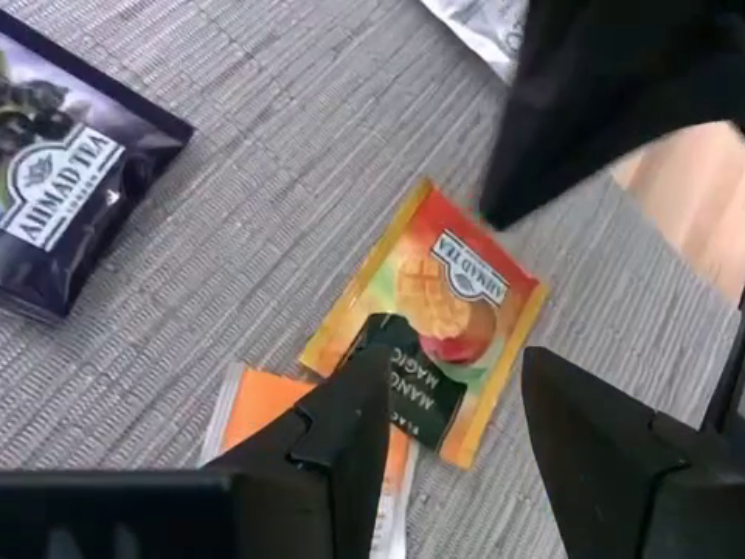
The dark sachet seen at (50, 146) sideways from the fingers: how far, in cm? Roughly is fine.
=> 10 centimetres to the left
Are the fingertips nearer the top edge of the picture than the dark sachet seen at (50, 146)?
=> no
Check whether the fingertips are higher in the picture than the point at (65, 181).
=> no
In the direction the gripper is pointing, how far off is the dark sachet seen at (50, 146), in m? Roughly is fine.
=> 0.03 metres
